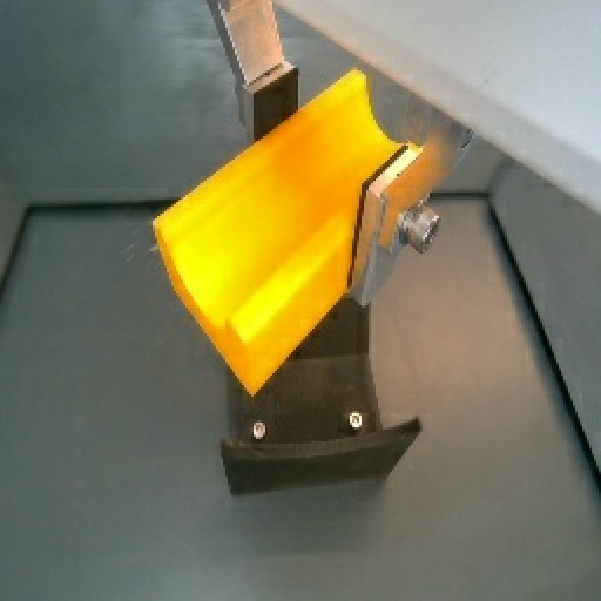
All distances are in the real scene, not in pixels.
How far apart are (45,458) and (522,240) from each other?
1.473 feet

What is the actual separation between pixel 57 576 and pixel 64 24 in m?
0.354

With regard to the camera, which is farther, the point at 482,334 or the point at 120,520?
the point at 482,334

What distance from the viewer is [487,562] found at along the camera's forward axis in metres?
0.258

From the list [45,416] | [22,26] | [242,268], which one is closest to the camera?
[242,268]

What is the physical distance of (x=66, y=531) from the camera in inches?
9.84

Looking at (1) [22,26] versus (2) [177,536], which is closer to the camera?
(2) [177,536]

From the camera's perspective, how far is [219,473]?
0.898ft

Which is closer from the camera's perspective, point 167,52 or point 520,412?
point 520,412

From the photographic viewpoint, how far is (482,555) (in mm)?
259

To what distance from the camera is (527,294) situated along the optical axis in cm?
36.4

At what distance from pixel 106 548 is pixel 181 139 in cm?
27.9

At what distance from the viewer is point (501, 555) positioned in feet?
0.853

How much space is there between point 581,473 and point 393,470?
0.497 ft

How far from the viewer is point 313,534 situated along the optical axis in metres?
0.260

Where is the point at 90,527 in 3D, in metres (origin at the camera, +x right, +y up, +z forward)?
(-0.141, -0.117, 0.252)

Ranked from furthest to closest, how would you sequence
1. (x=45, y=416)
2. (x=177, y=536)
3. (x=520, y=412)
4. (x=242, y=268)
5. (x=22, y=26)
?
(x=22, y=26), (x=520, y=412), (x=45, y=416), (x=177, y=536), (x=242, y=268)

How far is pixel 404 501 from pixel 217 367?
0.550 ft

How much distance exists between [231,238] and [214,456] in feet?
0.625

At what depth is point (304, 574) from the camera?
0.248 metres

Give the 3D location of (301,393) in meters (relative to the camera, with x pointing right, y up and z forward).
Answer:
(0.007, -0.055, 0.298)

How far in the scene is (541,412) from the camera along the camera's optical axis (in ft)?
1.018

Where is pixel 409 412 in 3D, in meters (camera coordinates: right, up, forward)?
(0.096, -0.068, 0.303)
